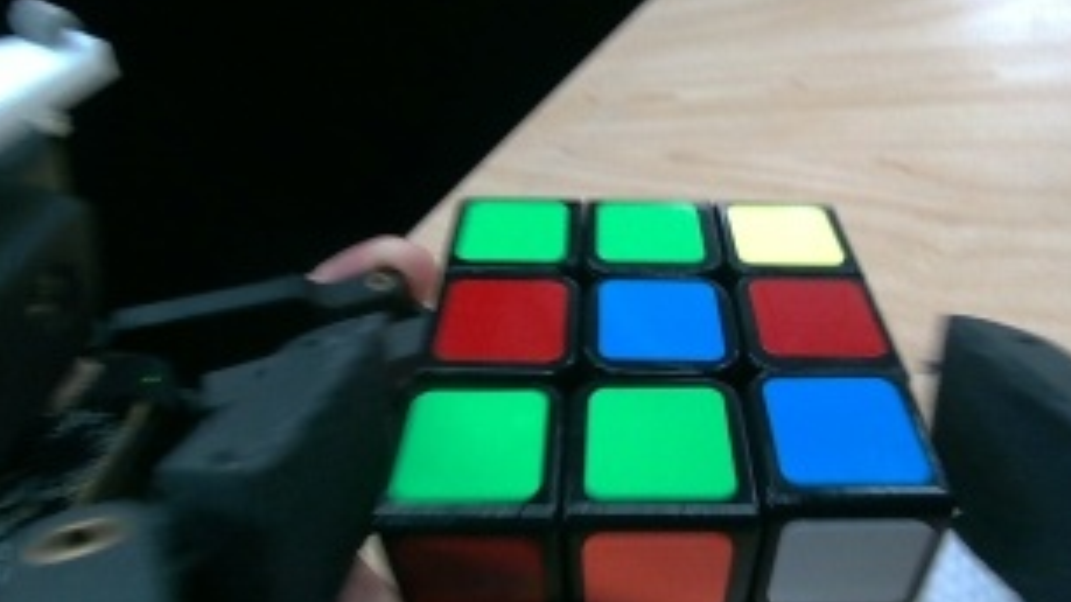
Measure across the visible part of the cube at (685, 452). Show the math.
Physical size ≈ 5.0 cm
Edge pixels: (412, 409), (948, 494)
Size in pixels = √((948 − 412)² + (494 − 409)²) = 543 px
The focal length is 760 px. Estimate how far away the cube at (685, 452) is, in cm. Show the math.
Depth = focal length × physical size / size in pixels = 760 × 5.0 / 543 = 7.0 cm
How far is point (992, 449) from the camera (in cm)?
7.9
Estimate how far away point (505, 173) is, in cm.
48.3
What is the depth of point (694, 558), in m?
0.076
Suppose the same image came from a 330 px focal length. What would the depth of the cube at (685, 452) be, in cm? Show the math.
Depth = focal length × physical size / size in pixels = 330 × 5.0 / 543 = 3.0 cm
